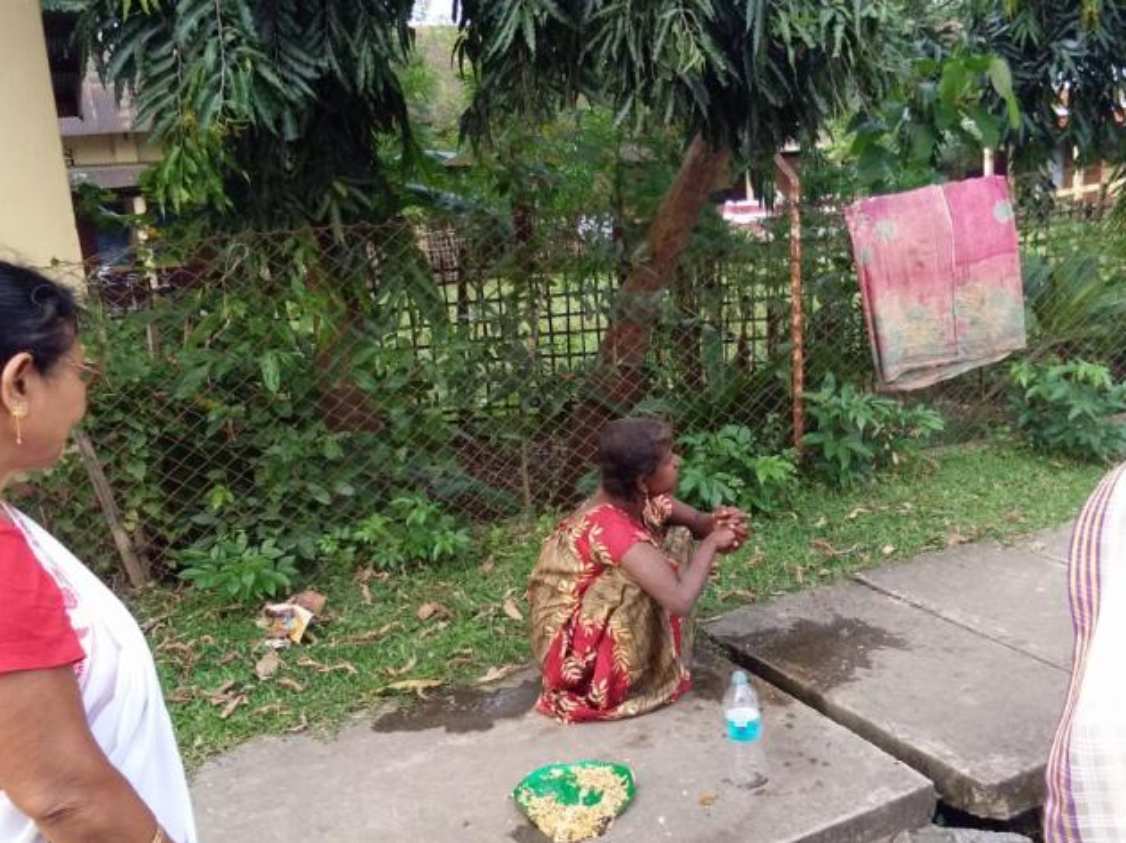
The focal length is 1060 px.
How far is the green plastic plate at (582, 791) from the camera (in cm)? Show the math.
Endpoints: (516, 785), (636, 792)
Actual size ~ 32.8 cm
Size in pixels = sqrt((636 - 516)**2 + (792 - 785)**2) = 120 px
Distance from the camera = focal length * actual size / size in pixels = 1060 * 32.8 / 120 = 289.7 cm
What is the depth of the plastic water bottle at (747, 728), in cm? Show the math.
Endpoints: (738, 668), (750, 789)
Actual size ~ 34.4 cm
Size in pixels = sqrt((750 - 738)**2 + (789 - 668)**2) = 122 px
Distance from the camera = focal length * actual size / size in pixels = 1060 * 34.4 / 122 = 298.9 cm
